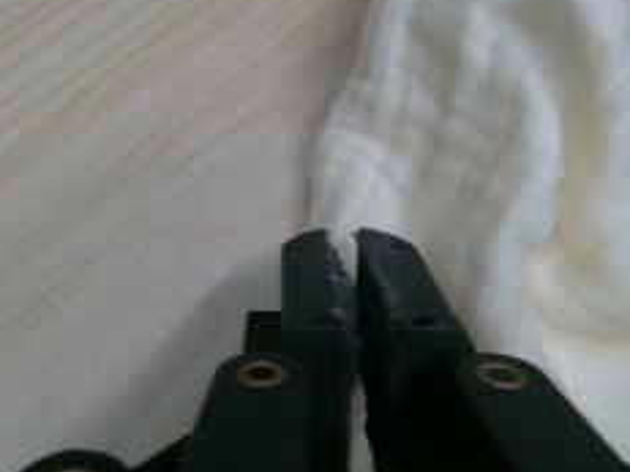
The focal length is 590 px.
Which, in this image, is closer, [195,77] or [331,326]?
[331,326]

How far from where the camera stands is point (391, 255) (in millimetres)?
93

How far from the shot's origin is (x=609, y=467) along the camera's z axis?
57 millimetres

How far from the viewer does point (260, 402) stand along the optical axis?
66 mm

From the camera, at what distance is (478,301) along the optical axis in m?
0.098

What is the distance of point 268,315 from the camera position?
0.089m

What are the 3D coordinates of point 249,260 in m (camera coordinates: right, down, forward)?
(-0.013, 0.005, 0.120)

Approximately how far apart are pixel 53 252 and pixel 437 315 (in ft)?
0.254

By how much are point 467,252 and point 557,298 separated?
1.8cm

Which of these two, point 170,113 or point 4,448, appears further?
point 170,113

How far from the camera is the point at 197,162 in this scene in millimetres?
129

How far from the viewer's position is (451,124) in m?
0.115

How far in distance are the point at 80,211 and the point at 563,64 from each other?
3.83 inches

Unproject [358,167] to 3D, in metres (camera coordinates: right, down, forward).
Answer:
(0.008, -0.013, 0.117)

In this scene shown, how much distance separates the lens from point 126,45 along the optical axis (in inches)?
5.54

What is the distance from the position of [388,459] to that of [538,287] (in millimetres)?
44

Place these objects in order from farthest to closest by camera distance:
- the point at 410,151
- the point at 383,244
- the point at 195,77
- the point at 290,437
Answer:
the point at 195,77 → the point at 410,151 → the point at 383,244 → the point at 290,437

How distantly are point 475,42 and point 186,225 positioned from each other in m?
0.068

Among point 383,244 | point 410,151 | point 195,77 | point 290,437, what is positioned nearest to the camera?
point 290,437

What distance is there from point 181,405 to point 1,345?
0.115 feet

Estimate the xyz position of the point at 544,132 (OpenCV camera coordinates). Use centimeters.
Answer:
(4.0, -1.8, 10.5)

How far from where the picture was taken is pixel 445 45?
11.9 cm

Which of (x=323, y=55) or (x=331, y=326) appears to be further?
(x=323, y=55)
